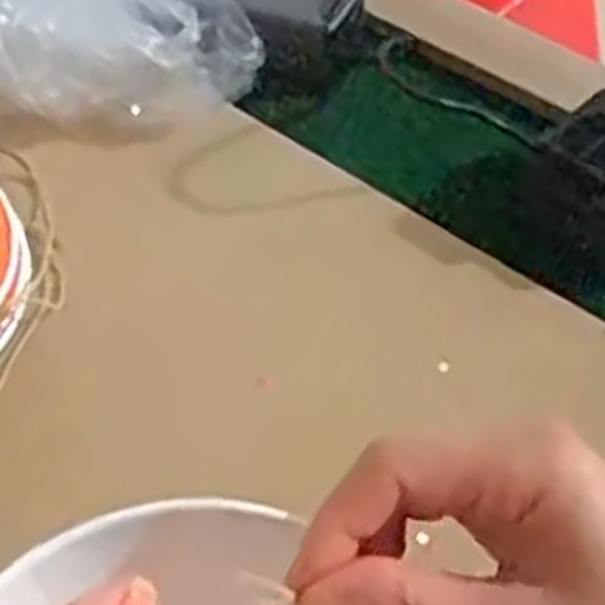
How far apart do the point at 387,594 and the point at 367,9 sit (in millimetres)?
469

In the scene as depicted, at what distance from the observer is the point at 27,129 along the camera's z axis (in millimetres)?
675

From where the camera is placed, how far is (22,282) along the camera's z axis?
594 millimetres

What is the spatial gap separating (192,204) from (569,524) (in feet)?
1.222

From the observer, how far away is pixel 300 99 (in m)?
0.657

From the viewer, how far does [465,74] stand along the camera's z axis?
2.209 ft

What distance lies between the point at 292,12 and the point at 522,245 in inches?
7.37

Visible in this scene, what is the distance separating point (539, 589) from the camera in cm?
29.0

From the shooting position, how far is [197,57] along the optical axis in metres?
0.645

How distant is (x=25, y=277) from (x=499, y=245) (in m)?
0.241

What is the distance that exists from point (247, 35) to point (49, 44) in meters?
0.108

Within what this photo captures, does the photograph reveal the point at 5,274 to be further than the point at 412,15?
No

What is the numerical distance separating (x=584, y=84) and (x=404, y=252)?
0.489ft

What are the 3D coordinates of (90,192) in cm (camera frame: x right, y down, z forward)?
(-11.3, -5.9, 62.7)

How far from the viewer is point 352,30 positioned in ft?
2.116

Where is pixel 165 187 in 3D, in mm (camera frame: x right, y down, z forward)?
(-73, -62, 626)

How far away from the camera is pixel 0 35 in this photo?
0.637 metres

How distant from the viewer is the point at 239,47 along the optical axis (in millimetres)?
645

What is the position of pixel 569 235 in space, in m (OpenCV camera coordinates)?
(0.132, -0.033, 0.579)
